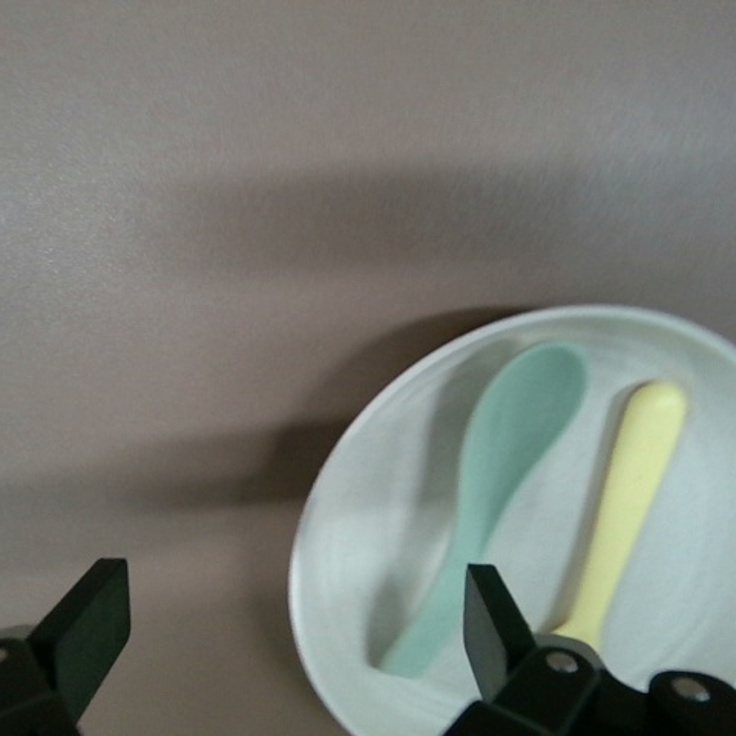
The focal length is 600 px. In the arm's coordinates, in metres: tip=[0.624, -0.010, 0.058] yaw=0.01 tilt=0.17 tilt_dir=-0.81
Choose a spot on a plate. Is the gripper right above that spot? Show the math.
Plate: pixel (709, 589)
Where the gripper would land: (287, 504)
Gap right in the image ≈ 0.178 m
Gap up in the image ≈ -0.052 m
Image right, in the arm's axes = (cos(yaw), sin(yaw)) = (cos(0.01), sin(0.01)) = (1.000, 0.010)
Image up, in the arm's axes = (-sin(yaw), cos(yaw)) = (-0.010, 1.000)
Move = gap right × image right + gap up × image up = 0.178 × (1.000, 0.010) + (-0.052) × (-0.010, 1.000) = (0.179, -0.050) m
Goal = tip + move = (0.624, -0.010) + (0.179, -0.050) = (0.803, -0.060) m
Distance to move = √(0.179² + (-0.050)²) = 0.186 m
Lined up (within 0.02 m)? 0.186 ≥ 0.02, so no
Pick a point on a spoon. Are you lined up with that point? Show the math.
Spoon: pixel (532, 399)
Where the gripper would land: (287, 504)
Gap right in the image ≈ 0.089 m
Gap up in the image ≈ 0.039 m
Image right, in the arm's axes = (cos(yaw), sin(yaw)) = (cos(0.01), sin(0.01)) = (1.000, 0.010)
Image up, in the arm's axes = (-sin(yaw), cos(yaw)) = (-0.010, 1.000)
Move = gap right × image right + gap up × image up = 0.089 × (1.000, 0.010) + 0.039 × (-0.010, 1.000) = (0.089, 0.040) m
Goal = tip + move = (0.624, -0.010) + (0.089, 0.040) = (0.713, 0.030) m
Distance to move = √(0.089² + 0.040²) = 0.098 m
Lined up (within 0.02 m)? 0.098 ≥ 0.02, so no
